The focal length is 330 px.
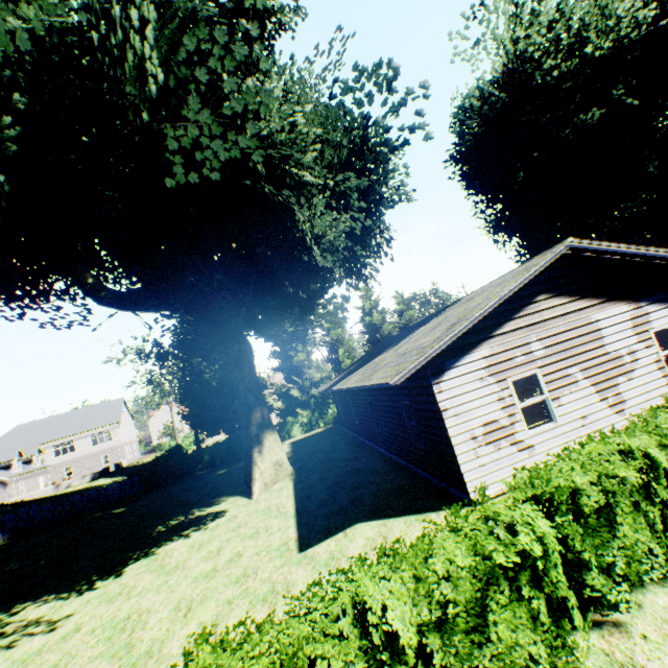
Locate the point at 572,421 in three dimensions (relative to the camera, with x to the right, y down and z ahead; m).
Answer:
(6.54, 2.39, 9.16)

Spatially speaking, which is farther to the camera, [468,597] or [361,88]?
[361,88]

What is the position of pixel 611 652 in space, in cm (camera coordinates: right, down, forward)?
(327, 376, 394)

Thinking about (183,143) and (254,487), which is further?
(254,487)

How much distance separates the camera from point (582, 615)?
4527 mm

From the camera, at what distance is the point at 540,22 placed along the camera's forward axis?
14.8 m

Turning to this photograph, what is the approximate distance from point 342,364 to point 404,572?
1272 inches

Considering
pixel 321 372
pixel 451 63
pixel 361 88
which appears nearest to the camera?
pixel 361 88

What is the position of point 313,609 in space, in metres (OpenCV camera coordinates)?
(-0.23, 3.15, 3.83)

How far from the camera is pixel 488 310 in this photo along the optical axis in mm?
8828

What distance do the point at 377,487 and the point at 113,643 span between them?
783cm

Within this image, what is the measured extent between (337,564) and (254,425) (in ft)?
33.2

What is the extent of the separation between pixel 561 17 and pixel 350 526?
22.0 meters

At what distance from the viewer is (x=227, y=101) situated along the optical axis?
30.3 ft

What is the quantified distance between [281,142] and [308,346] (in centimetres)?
2679

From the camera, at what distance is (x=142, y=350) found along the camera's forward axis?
44.8 m

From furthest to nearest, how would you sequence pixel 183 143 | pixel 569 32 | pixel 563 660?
pixel 569 32, pixel 183 143, pixel 563 660

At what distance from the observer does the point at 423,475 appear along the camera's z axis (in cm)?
1109

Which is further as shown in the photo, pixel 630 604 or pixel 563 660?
pixel 630 604

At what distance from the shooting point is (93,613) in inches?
352

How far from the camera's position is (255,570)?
854 cm

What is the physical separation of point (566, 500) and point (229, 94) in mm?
12117

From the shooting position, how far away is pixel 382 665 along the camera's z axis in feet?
11.0
